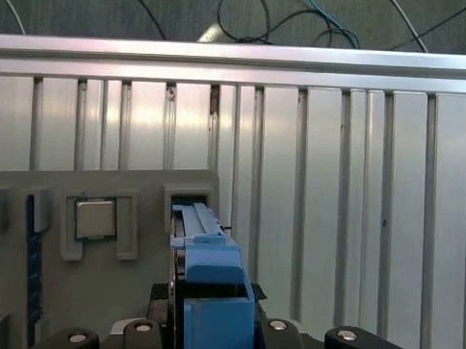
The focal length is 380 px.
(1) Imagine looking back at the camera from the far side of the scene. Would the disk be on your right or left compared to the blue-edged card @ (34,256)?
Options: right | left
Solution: left
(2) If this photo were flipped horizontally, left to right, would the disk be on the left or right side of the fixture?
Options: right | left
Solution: left
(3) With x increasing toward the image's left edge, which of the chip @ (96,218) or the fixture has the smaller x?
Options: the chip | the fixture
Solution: the chip
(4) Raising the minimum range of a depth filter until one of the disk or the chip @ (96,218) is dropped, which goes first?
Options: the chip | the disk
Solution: the disk
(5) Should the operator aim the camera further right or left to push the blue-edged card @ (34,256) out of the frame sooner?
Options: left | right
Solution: right
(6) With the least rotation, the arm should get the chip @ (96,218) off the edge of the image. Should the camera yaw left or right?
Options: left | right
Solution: right
